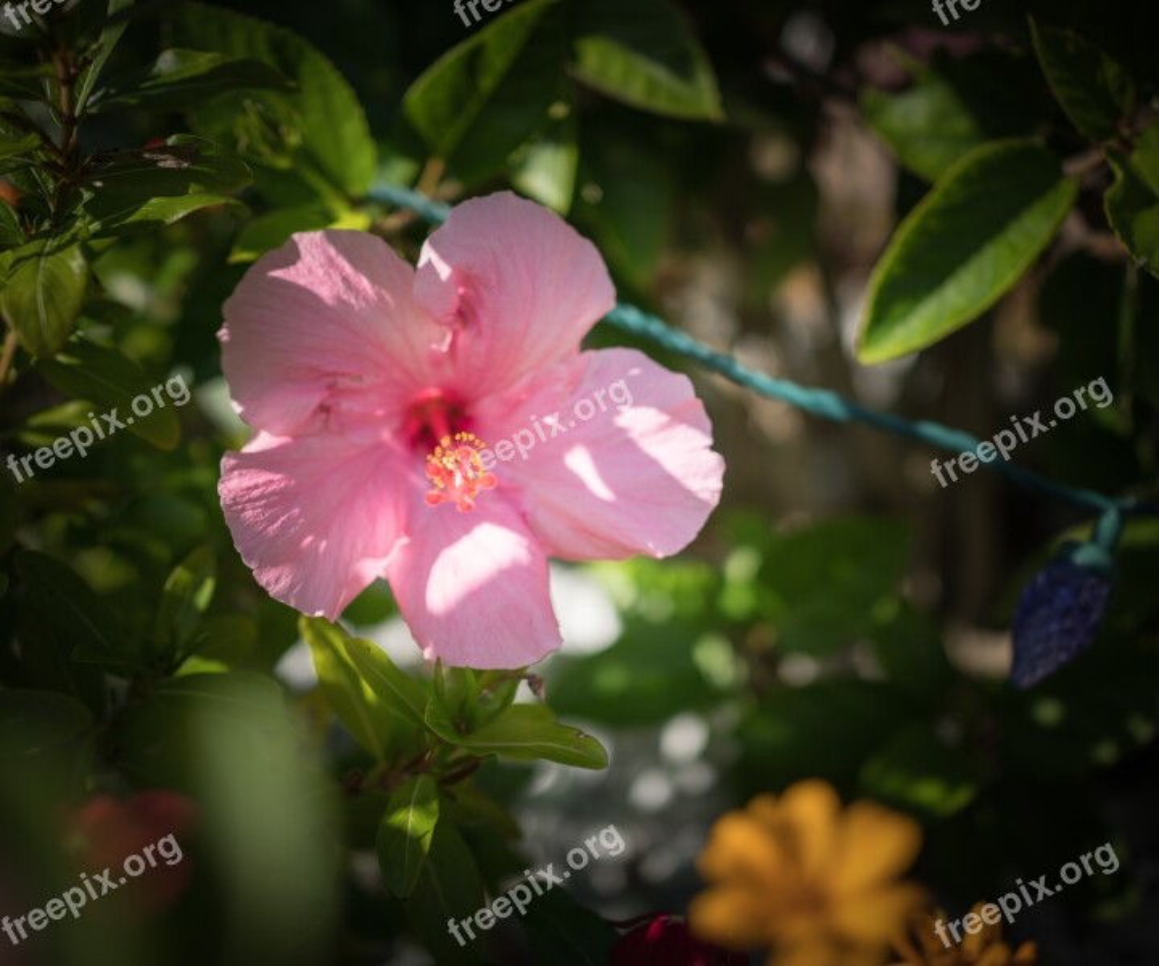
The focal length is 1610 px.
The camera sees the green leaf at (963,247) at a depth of 345 millimetres.
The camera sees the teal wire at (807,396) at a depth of 348 millimetres.
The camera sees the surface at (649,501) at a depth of 311 millimetres.
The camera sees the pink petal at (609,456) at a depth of 314 millimetres.
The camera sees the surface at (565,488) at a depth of 318 millimetres.
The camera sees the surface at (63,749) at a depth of 307 millimetres.
